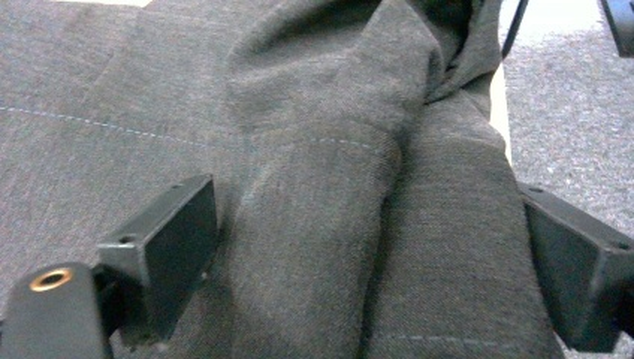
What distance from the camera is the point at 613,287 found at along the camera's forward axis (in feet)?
0.198

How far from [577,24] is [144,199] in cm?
136.1

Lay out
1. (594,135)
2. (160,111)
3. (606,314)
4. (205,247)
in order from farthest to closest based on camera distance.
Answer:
(594,135), (160,111), (205,247), (606,314)

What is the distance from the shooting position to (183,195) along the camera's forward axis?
0.255 ft

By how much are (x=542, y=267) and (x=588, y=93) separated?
1.105 m

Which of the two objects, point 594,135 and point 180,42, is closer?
point 180,42

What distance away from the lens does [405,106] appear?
75mm

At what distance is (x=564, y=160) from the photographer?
0.800 meters

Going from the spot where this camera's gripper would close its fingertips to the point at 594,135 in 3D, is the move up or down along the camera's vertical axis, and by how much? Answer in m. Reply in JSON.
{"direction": "up", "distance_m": 0.124}

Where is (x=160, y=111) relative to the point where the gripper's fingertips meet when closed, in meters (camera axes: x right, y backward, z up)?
(-0.063, 0.000, 0.032)

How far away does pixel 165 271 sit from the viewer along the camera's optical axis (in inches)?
2.64

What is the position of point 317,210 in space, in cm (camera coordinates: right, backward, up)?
(0.0, -6.8, -0.6)

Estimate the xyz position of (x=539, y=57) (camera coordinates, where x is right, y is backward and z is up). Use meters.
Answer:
(0.668, -0.963, 0.368)

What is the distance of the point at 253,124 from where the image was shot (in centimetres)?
9.3

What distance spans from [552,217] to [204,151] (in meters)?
0.090

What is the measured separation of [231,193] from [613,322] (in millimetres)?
89

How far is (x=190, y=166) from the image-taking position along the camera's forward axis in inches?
3.74

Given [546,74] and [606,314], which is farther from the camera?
[546,74]

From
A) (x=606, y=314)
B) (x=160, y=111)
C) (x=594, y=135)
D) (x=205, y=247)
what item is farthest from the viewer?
(x=594, y=135)

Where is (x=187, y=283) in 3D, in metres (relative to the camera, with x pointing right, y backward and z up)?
(-0.030, -0.076, -0.024)

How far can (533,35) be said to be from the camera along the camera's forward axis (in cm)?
100.9

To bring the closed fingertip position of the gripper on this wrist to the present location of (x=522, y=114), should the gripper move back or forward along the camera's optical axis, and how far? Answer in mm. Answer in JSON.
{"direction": "forward", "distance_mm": 760}

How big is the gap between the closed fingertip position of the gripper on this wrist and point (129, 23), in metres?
0.111

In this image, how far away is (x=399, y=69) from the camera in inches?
3.03

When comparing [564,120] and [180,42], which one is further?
[564,120]

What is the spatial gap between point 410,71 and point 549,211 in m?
0.045
